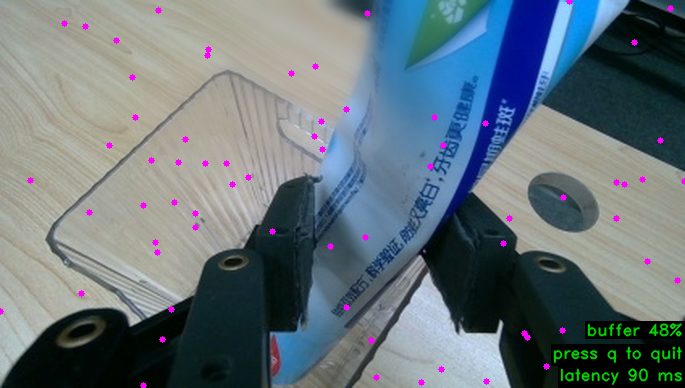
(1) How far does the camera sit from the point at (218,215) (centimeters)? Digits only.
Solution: 19.5
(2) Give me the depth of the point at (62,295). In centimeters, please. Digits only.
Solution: 20.7
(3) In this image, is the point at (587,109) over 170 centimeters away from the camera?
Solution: No.
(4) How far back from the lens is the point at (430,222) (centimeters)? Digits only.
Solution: 8.0
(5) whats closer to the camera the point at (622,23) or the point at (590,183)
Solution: point at (590,183)
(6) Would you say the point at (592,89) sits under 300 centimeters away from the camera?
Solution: Yes.
